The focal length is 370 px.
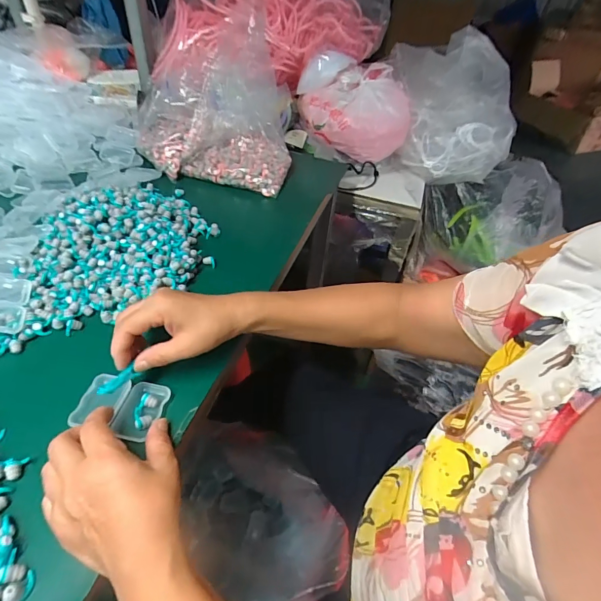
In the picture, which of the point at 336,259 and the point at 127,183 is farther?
the point at 336,259

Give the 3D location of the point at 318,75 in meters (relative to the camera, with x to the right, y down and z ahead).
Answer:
(0.039, -0.483, 0.787)

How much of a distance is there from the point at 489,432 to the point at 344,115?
0.710m

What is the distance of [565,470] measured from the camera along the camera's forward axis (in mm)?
198

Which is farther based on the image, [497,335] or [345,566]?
[345,566]

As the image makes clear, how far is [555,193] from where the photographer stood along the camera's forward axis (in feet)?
2.958

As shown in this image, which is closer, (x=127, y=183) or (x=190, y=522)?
(x=127, y=183)

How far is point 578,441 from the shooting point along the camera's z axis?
0.649ft

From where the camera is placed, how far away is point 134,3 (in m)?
0.726

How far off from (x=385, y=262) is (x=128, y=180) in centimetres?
118.3

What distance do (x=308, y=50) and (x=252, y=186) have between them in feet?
1.271

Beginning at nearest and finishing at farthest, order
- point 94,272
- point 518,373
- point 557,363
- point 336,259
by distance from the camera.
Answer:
point 557,363, point 518,373, point 94,272, point 336,259

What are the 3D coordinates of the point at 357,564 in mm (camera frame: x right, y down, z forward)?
(56, 259, 359)

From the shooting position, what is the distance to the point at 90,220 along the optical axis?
18.89 inches

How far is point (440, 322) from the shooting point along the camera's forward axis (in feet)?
1.176

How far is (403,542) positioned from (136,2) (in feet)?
3.227

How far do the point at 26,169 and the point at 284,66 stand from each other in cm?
55.4

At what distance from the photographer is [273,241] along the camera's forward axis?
760 millimetres

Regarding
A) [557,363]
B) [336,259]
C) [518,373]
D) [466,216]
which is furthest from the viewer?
[336,259]

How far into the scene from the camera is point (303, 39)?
2.581 feet

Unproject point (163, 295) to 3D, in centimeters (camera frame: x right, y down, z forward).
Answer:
(-12.5, -0.5, 33.5)

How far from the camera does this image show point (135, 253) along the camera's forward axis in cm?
47.7

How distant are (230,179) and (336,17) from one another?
0.452 meters
